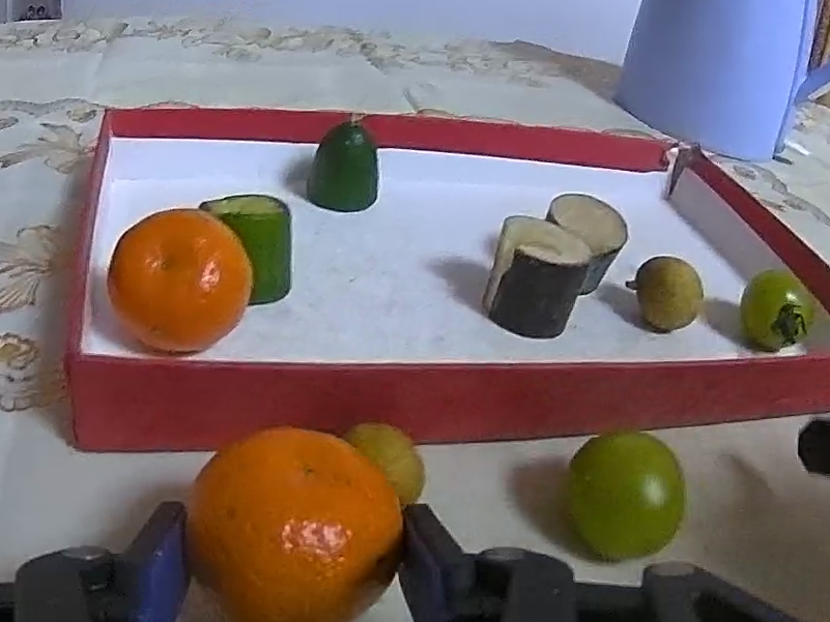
If a tracker's offset is estimated x minus true x (rightward positive), and it put the estimate on the orange at [294, 524] when the truth was the green tomato at [622, 477], is the offset negative or positive?
negative

Reading the scene right to left like a line of text, which comes first, the green tomato at [622, 477] or the orange at [294, 524]?
the green tomato

